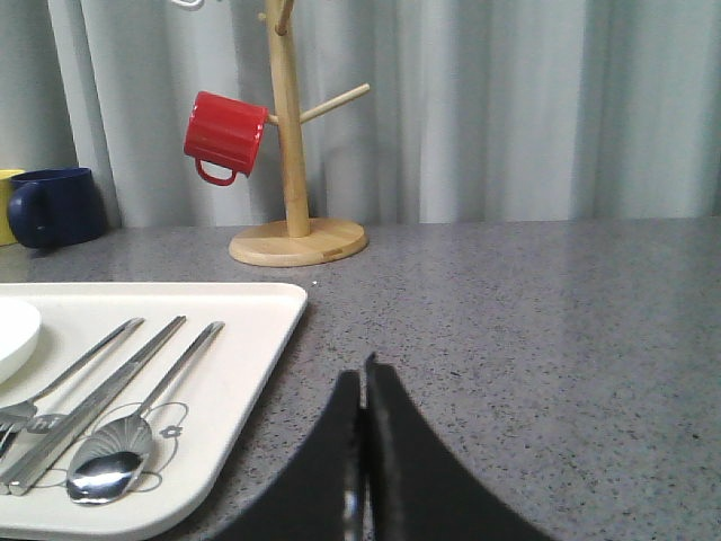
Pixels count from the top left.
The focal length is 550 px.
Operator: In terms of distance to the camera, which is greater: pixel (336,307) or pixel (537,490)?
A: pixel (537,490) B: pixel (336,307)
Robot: B
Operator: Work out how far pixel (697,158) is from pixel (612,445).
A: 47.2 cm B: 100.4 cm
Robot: A
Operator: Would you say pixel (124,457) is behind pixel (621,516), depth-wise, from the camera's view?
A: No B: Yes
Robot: B
